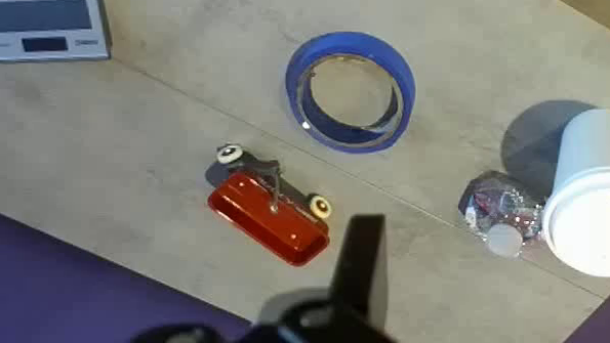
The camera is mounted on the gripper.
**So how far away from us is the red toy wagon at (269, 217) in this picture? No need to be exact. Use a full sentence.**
The red toy wagon at (269, 217) has a depth from the camera of 63 centimeters.

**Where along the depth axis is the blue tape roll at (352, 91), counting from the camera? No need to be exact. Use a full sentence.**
The camera's distance to the blue tape roll at (352, 91) comes out to 59 centimeters.

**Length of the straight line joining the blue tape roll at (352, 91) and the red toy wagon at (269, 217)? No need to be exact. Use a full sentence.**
A string stretched from the blue tape roll at (352, 91) to the red toy wagon at (269, 217) would measure 13 centimeters.

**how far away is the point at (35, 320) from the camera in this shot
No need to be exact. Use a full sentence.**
Seen from the camera, the point at (35, 320) lies at a depth of 71 centimeters.

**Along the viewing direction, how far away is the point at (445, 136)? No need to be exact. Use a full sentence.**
The camera sees the point at (445, 136) at a depth of 60 centimeters.

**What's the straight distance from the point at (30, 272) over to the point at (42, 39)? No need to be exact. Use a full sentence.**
A string stretched from the point at (30, 272) to the point at (42, 39) would measure 24 centimeters.

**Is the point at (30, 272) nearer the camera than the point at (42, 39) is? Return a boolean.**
false

